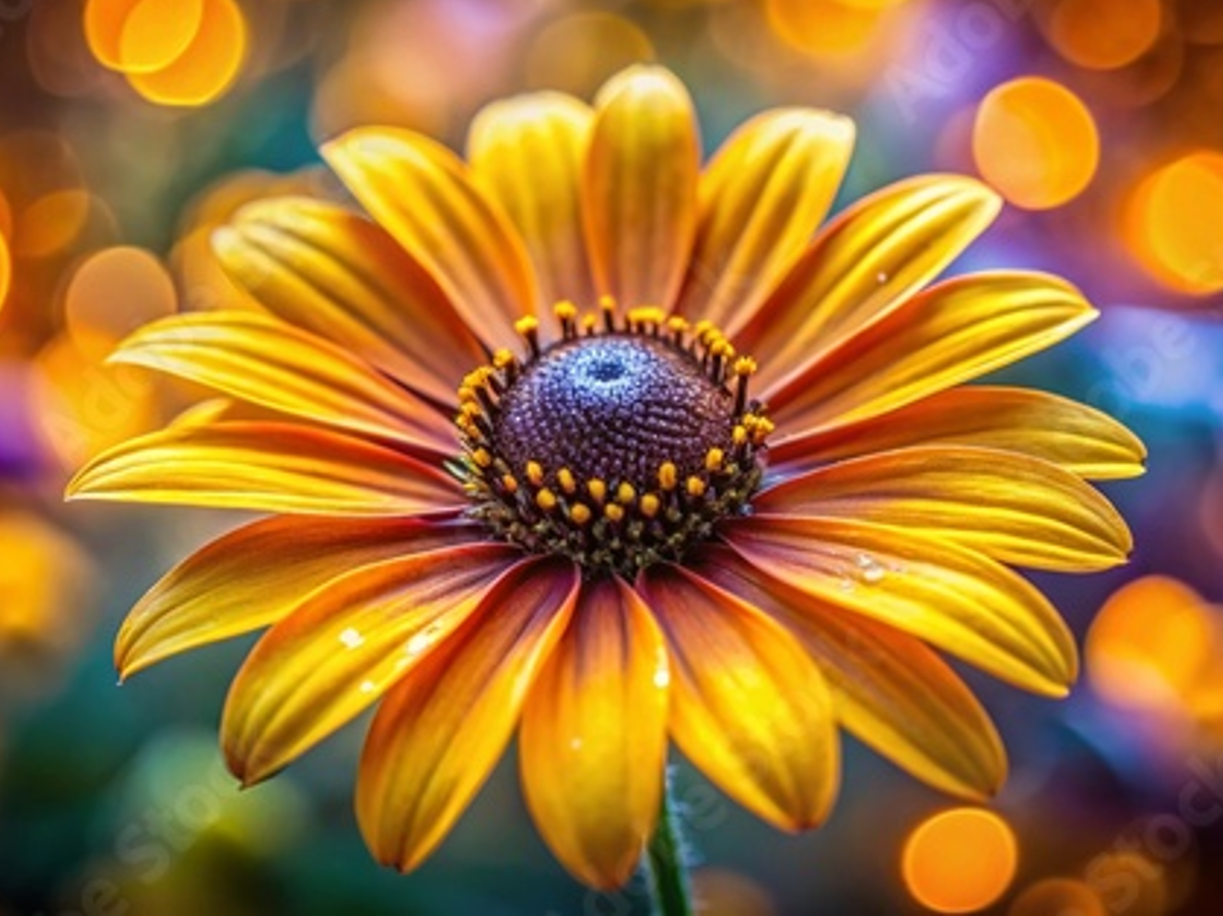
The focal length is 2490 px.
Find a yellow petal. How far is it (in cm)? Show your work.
Location: (267, 474)
Edges: (80, 471), (456, 485)
Size in pixels = √((456 - 80)² + (485 - 471)²) = 376 px
Physical size ≈ 2.6 cm
Distance = focal length × physical size / size in pixels = 2490 × 2.6 / 376 = 17.2 cm
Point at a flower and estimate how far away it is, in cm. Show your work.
Location: (623, 471)
Edges: (71, 488), (1139, 471)
Size in pixels = √((1139 - 71)² + (488 - 471)²) = 1068 px
Physical size ≈ 7.7 cm
Distance = focal length × physical size / size in pixels = 2490 × 7.7 / 1068 = 18.0 cm
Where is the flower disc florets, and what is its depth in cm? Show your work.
Location: (611, 439)
Edges: (465, 459), (766, 418)
Size in pixels = √((766 - 465)² + (459 - 418)²) = 304 px
Physical size ≈ 2.2 cm
Distance = focal length × physical size / size in pixels = 2490 × 2.2 / 304 = 18.0 cm
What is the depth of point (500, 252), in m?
0.197
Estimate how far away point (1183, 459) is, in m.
0.236
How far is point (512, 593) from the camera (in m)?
0.172
